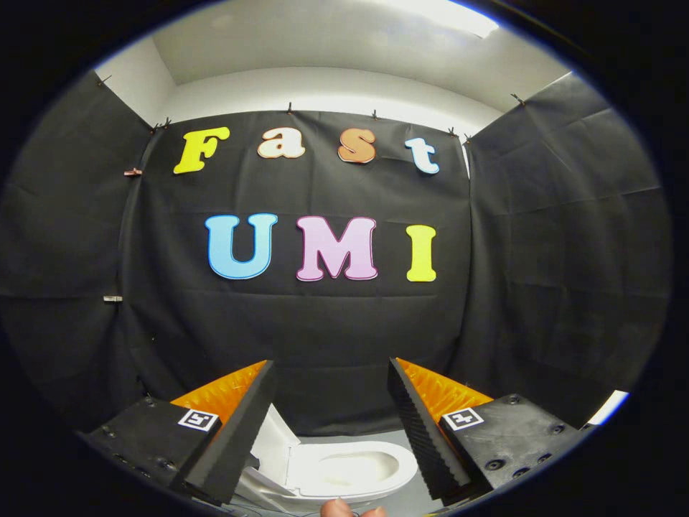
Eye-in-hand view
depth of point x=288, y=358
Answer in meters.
Approx. 0.925 meters
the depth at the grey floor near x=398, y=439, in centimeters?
Approx. 87.7 centimeters
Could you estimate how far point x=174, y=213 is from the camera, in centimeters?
Approx. 89.8 centimeters
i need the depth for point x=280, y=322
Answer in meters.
Approx. 0.938 meters
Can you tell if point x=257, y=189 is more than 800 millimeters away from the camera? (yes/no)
Yes
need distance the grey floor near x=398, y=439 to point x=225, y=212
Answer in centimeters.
Approx. 161.4 centimeters
